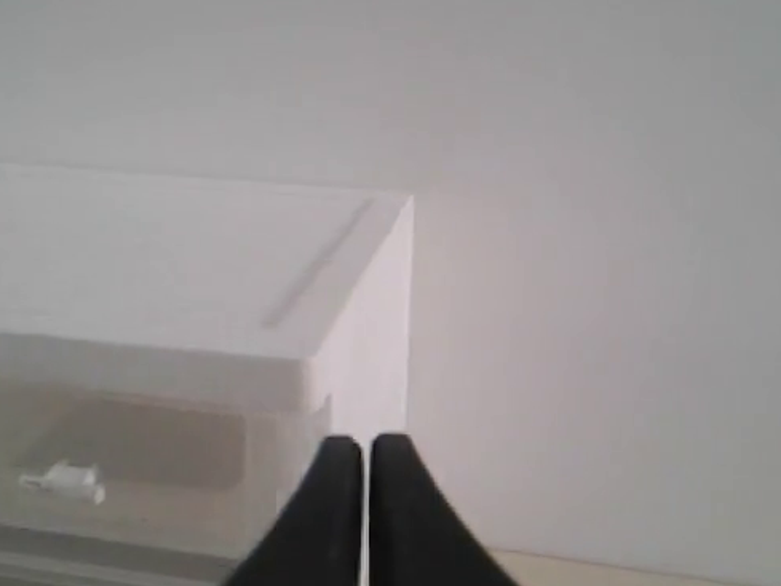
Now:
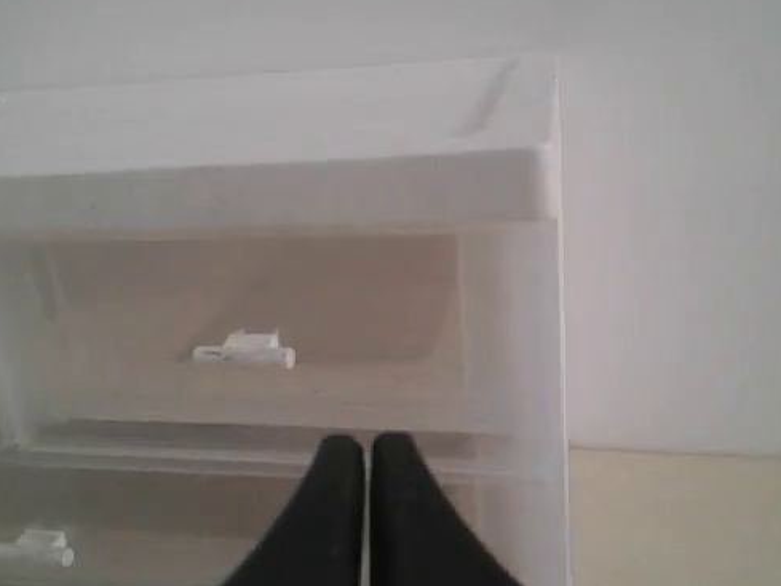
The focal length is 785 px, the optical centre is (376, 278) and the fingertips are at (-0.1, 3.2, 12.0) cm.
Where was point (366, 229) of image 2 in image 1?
[167, 402]
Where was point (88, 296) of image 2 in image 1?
out of view
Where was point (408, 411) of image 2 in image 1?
[203, 540]
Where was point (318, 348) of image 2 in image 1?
[129, 482]
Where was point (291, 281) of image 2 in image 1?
[110, 425]
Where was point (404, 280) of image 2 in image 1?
[205, 435]
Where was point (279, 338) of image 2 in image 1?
[95, 474]
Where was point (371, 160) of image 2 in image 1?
[175, 351]
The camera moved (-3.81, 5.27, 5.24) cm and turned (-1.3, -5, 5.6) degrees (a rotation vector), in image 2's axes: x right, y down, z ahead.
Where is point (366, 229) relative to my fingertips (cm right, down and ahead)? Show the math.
Match in image 1: (167, 402)
Lens distortion: small
With the camera's turn undone = (167, 402) rotated by (1.3, 5, -5.6) degrees = (251, 398)
Parallax in y = 398 - 229 = 169 px
Pixels from centre = 398 - 278 = 120 px
Depth = (focal length · move down - pixels from centre · move ahead) / parallax = (785 · 5.27 - 120 · 5.24) / 169 = (4136.95 - 628.8) / 169 = 3508.15 / 169 = 20.8 cm
Right of the camera = (x - centre x) · depth / focal length = (366 - 376) · 20.8 / 785 = -0.3 cm
Down from the camera = (y - centre y) · depth / focal length = (229 - 278) · 20.8 / 785 = -1.3 cm
Offset = (right, down, depth) - fingertips = (-0.3, -1.3, 20.8) - (-0.1, 3.2, 12.0) = (-0.2, -4.5, 8.8) cm
Would closing now pinch that exact spot? no
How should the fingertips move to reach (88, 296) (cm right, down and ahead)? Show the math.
Match in image 1: out of view, so can't triangulate
Depth ≈ 25.3 cm
Right of the camera = (x - centre x) · depth / focal length = (88 - 376) · 25.3 / 785 = -9.3 cm
Down from the camera = (y - centre y) · depth / focal length = (296 - 278) · 25.3 / 785 = 0.6 cm
Offset = (right, down, depth) - fingertips = (-9.3, 0.6, 25.3) - (-0.1, 3.2, 12.0) = (-9.2, -2.6, 13.3) cm
Would closing now pinch that exact spot? no
